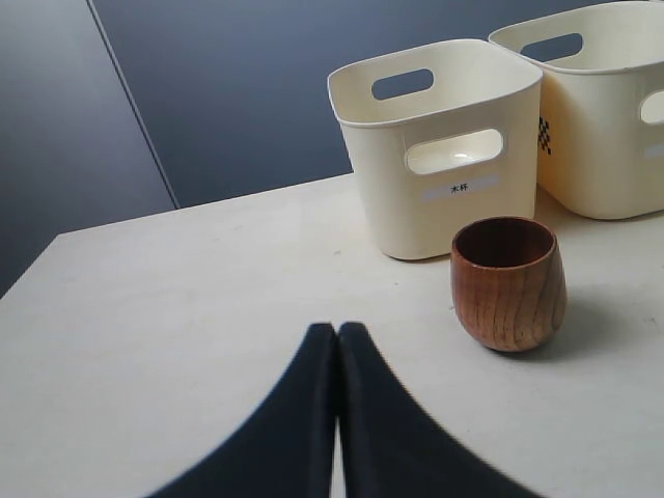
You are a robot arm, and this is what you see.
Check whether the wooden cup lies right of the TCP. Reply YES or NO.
YES
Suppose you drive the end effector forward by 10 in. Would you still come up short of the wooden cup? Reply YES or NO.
NO
